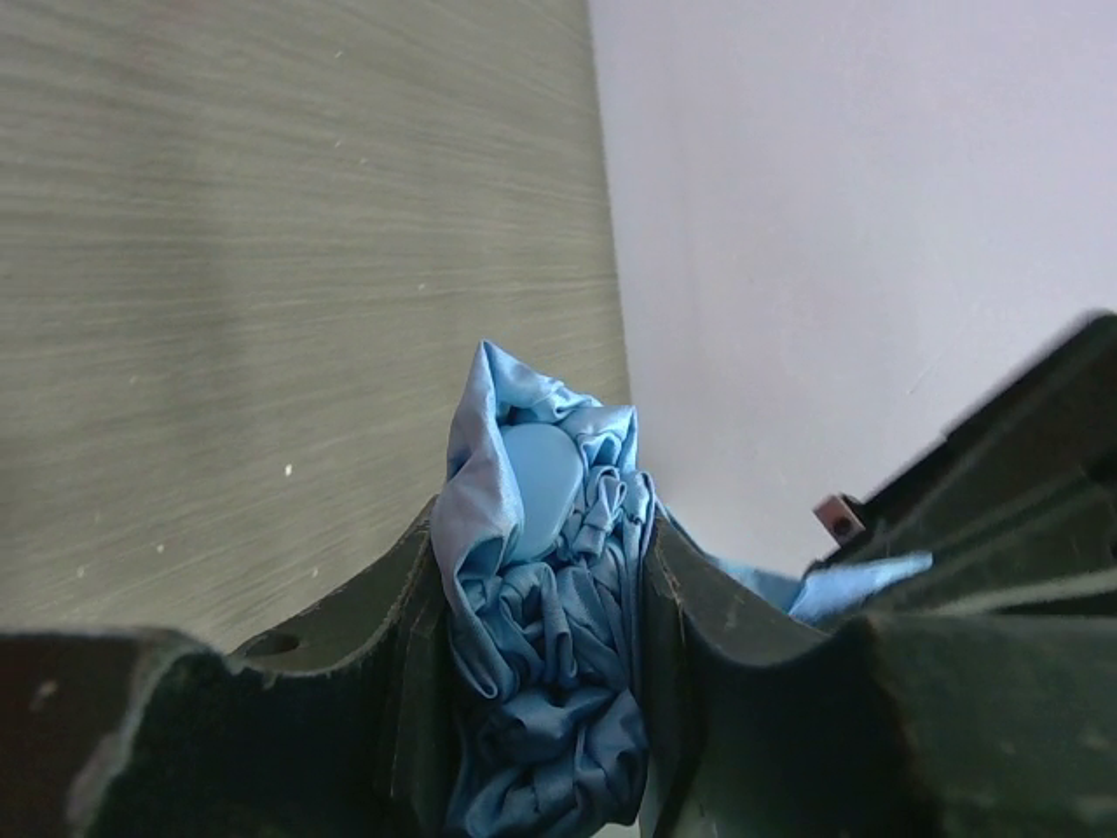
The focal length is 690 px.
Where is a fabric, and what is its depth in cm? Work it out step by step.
Pixel: (545, 632)
Endpoints: (443, 588), (635, 595)
Size in pixels = √((635 - 443)² + (595 - 588)²) = 192 px
True size ≈ 2.5 cm
Distance = focal length × true size / size in pixels = 690 × 2.5 / 192 = 9.0 cm
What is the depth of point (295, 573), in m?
0.382
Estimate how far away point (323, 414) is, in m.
0.404
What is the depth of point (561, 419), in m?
0.122
